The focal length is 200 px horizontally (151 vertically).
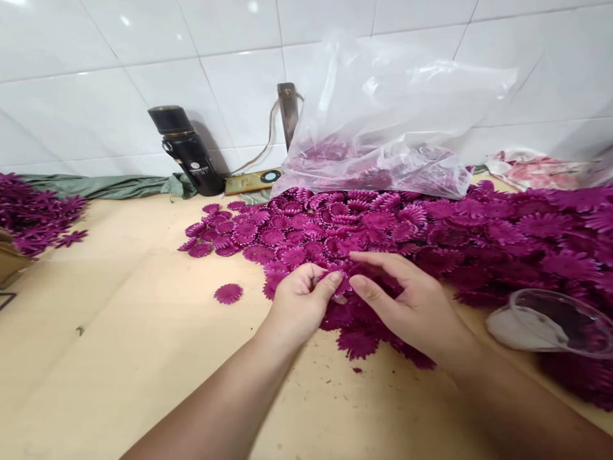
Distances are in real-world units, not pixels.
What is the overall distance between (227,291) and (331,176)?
11.40 inches

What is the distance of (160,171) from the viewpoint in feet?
1.844

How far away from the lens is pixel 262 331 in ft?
0.566

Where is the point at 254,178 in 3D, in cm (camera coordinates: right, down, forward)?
(-13.6, -18.0, 52.0)

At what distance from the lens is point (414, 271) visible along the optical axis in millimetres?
179

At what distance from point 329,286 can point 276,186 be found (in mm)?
313

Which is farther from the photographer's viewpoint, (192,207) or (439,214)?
(192,207)

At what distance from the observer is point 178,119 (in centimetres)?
37.2

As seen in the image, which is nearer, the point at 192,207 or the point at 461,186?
the point at 461,186

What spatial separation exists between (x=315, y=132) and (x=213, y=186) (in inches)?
11.96

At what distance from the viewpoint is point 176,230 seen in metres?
0.419

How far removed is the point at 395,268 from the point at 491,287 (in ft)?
0.567

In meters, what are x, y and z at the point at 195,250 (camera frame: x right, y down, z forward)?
(-0.203, 0.050, 0.353)

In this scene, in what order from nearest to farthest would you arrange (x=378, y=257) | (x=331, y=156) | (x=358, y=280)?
1. (x=358, y=280)
2. (x=378, y=257)
3. (x=331, y=156)

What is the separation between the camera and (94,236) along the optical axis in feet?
1.419

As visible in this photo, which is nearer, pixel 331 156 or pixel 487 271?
pixel 487 271

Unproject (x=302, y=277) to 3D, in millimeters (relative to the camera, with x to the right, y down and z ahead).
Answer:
(-5, 65, 205)

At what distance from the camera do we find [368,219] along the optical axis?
0.325m

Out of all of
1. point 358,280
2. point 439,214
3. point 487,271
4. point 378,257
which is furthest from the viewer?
point 439,214

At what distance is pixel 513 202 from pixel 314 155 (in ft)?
1.015

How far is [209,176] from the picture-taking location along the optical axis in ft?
1.561

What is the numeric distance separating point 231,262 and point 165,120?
37.5 centimetres

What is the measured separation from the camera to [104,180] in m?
0.537
